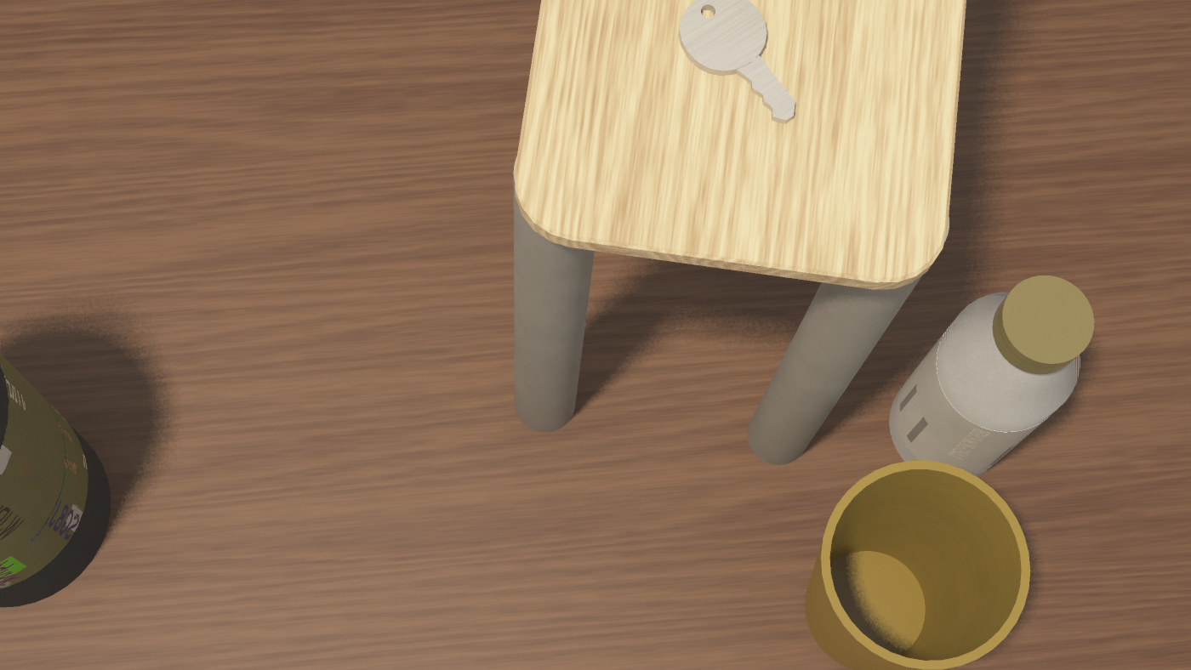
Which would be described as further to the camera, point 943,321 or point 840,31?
point 943,321

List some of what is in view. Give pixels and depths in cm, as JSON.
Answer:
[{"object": "bottle", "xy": [994, 375], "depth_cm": 61.8}]

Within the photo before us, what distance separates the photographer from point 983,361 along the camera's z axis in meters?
0.619

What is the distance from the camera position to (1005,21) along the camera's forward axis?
788 mm

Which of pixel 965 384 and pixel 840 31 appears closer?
pixel 840 31

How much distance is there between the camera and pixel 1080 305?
0.599 metres

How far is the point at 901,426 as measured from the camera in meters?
0.715

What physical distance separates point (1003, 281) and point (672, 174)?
300mm

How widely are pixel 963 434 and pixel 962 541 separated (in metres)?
0.038

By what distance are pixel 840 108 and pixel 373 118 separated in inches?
12.14

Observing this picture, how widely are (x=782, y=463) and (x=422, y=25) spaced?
238mm

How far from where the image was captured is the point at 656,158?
0.494m

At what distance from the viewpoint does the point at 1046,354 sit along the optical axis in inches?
23.37

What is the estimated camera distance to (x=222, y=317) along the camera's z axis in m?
0.736

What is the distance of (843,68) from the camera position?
19.83 inches

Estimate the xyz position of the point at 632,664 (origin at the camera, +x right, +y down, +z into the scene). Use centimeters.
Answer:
(1.4, 12.6, 70.4)

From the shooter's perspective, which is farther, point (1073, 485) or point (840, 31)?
point (1073, 485)

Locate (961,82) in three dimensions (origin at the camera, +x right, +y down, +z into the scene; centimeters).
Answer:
(15.5, -10.6, 77.9)
